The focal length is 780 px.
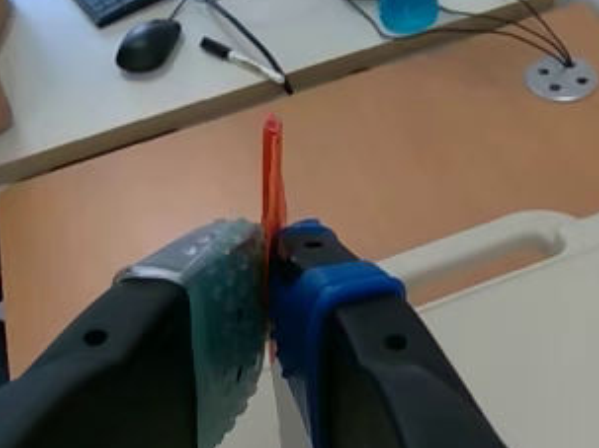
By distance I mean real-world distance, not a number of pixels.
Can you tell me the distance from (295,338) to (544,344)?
261 mm

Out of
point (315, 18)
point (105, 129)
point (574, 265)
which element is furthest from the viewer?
point (315, 18)

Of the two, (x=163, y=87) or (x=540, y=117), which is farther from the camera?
(x=163, y=87)

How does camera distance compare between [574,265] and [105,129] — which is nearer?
[574,265]

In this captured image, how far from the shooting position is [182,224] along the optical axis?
2.472 feet

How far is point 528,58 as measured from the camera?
0.851m

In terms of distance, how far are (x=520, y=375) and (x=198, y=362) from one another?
0.259 meters

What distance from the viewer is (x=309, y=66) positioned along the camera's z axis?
88.1 centimetres

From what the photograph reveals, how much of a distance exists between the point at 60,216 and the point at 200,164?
0.487ft

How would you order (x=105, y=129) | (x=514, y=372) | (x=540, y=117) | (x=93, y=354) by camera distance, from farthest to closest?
(x=105, y=129) → (x=540, y=117) → (x=514, y=372) → (x=93, y=354)

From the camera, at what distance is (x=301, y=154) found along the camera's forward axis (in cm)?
80.1

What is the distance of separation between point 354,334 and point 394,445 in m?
0.021

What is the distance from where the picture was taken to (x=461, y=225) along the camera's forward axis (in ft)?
2.306

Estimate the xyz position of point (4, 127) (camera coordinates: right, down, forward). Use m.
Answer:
(-0.328, -0.108, 0.883)

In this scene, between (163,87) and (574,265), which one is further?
(163,87)

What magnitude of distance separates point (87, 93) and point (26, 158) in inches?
4.40

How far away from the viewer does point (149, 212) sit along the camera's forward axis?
772 millimetres

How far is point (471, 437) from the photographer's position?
2.87 inches

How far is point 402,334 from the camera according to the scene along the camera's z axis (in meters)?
0.094

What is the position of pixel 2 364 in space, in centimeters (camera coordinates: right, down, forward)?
(-38.1, 18.1, 101.4)

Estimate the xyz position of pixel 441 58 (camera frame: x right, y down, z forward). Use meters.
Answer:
(0.162, -0.189, 0.876)

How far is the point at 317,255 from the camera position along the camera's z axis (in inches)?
4.53

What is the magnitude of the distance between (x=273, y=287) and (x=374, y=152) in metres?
0.672
